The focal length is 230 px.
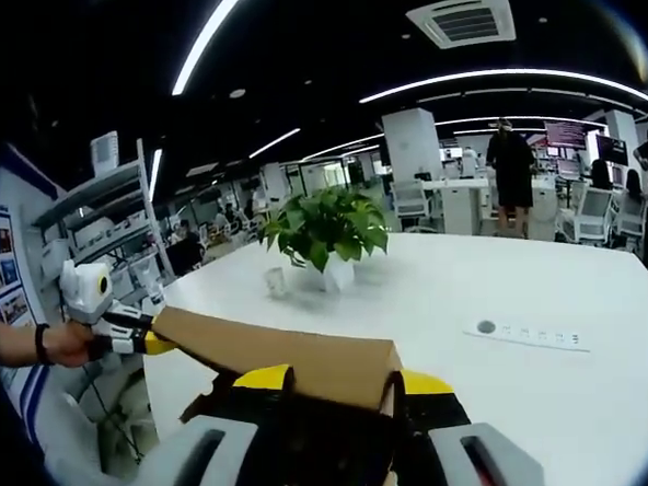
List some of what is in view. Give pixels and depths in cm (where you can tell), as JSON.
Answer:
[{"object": "desk", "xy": [552, 407]}, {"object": "plant", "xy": [326, 232], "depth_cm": 61.1}]

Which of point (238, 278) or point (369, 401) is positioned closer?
point (369, 401)

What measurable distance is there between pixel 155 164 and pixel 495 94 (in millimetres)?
7236

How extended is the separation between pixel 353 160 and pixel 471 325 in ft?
19.225

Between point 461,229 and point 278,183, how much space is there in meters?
4.838

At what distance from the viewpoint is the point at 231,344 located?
0.506 feet

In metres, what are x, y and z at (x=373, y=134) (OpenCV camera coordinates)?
(1.227, -2.836, 5.419)

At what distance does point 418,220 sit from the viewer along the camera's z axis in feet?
10.668

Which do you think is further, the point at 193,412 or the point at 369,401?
the point at 193,412

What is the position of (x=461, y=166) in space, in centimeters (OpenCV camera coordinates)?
(306.2, -180.2, 440.0)

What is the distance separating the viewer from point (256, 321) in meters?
0.623

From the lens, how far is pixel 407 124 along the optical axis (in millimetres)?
4713

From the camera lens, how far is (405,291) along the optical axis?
586 mm

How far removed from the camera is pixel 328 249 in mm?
606

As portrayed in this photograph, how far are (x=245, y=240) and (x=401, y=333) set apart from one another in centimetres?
495.0

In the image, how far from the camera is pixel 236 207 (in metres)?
5.857

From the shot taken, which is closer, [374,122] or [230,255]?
[230,255]

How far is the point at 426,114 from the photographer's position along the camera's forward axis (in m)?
4.626
